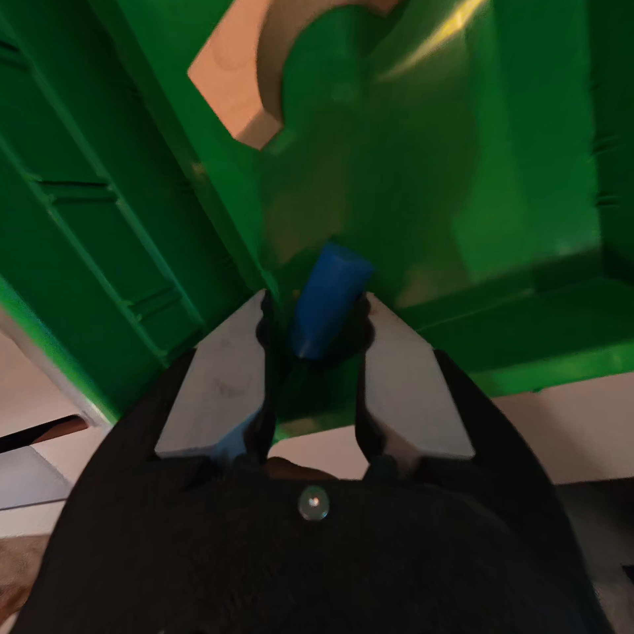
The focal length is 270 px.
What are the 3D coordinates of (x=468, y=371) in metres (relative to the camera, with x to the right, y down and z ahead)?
(0.070, 0.025, 0.124)

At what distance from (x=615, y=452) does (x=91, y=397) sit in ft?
0.988

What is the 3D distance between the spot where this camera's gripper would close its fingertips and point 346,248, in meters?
0.029

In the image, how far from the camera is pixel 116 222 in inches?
4.24

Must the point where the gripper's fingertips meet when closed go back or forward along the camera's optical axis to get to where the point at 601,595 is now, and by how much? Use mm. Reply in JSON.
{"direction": "forward", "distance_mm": 219}

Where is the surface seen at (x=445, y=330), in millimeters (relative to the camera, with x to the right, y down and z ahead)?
(75, 8, 154)

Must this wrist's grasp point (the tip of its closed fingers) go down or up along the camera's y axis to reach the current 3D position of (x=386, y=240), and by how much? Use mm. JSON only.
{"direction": "up", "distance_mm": 27}

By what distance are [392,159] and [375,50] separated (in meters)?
0.042

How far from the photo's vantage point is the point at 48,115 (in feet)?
0.316

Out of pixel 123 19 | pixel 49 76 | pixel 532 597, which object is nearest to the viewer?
pixel 532 597

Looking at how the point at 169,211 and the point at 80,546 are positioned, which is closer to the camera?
the point at 80,546

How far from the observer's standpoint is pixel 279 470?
0.124 metres

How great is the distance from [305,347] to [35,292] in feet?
0.354

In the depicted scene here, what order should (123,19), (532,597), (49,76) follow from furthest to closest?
(123,19) > (49,76) > (532,597)

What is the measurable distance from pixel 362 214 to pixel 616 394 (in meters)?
0.192

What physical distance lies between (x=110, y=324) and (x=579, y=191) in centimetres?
20.7

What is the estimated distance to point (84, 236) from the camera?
0.095m

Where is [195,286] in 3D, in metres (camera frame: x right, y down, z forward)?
(-0.061, -0.016, 0.134)

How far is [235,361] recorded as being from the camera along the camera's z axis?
87 millimetres

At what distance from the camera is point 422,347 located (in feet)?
0.306

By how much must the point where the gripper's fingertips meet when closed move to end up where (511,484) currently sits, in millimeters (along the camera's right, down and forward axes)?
(42, 50, -97)

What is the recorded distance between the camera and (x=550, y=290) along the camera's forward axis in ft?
0.469

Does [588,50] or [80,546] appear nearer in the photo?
[80,546]

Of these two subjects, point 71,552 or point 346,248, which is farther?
point 346,248

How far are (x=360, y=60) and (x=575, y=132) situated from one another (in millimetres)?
99

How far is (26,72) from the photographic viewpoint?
9.4 cm

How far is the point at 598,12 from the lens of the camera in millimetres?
95
